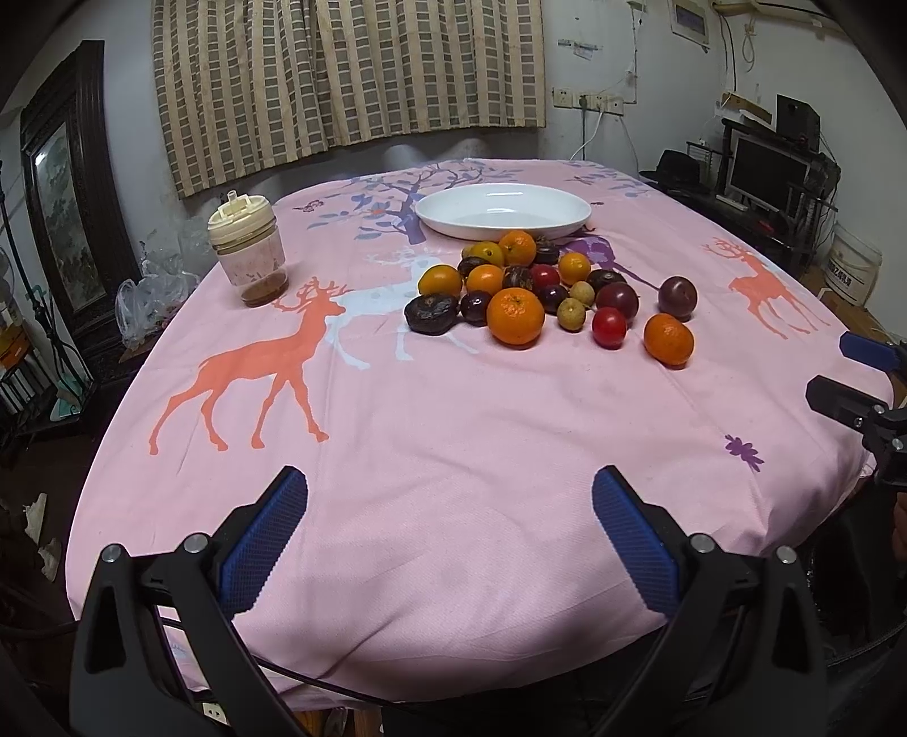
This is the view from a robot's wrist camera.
Input: Jaw opening for the dark round fruit @ 429,313?
Output: 4.3 cm
Input: quick check: the dark round fruit @ 429,313 or the pink cloth @ 448,561 closer to cam?
Output: the pink cloth
Input: Could you estimate how far the jar @ 244,234 is from the camera?
Output: 30.3 cm
